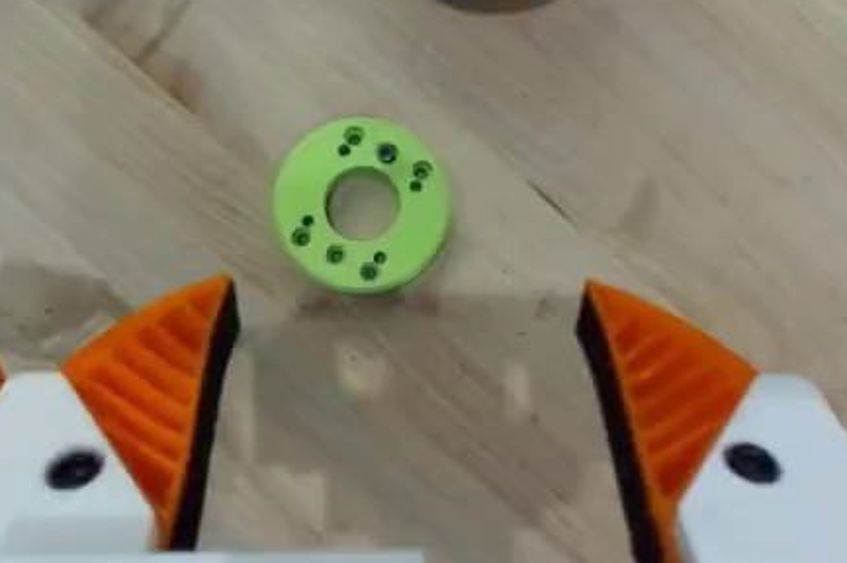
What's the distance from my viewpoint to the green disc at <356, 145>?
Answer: That's 35.9 cm.
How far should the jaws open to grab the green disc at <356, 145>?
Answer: Best guess: 8.7 cm.
